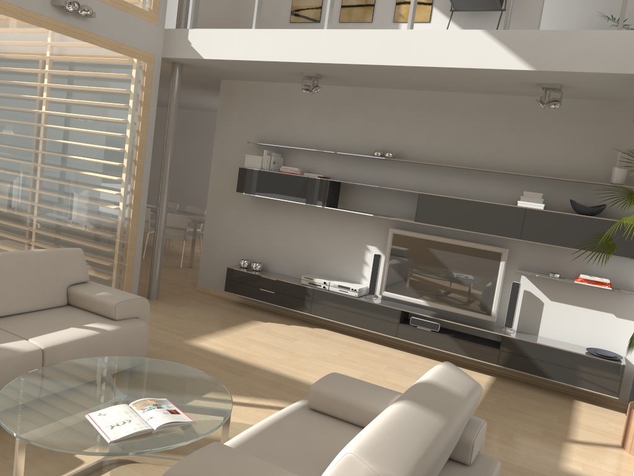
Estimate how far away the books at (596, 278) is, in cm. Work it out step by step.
Edge pixels: (579, 275), (610, 281)
True size ≈ 28.2 cm
Apparent size = √((610 - 579)² + (281 - 275)²) = 32 px
Focal length ≈ 550 px
Depth = focal length · true size / apparent size = 550 · 28.2 / 32 = 484.7 cm
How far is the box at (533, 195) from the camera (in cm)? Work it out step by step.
Edge pixels: (523, 193), (542, 196)
True size ≈ 18.5 cm
Apparent size = √((542 - 523)² + (196 - 193)²) = 19 px
Depth = focal length · true size / apparent size = 550 · 18.5 / 19 = 535.5 cm
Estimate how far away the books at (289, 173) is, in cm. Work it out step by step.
Edge pixels: (278, 171), (302, 174)
True size ≈ 27.3 cm
Apparent size = √((302 - 278)² + (174 - 171)²) = 24 px
Depth = focal length · true size / apparent size = 550 · 27.3 / 24 = 625.6 cm
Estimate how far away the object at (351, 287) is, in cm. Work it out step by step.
Edge pixels: (329, 285), (368, 289)
True size ≈ 43.2 cm
Apparent size = √((368 - 329)² + (289 - 285)²) = 39 px
Depth = focal length · true size / apparent size = 550 · 43.2 / 39 = 609.2 cm
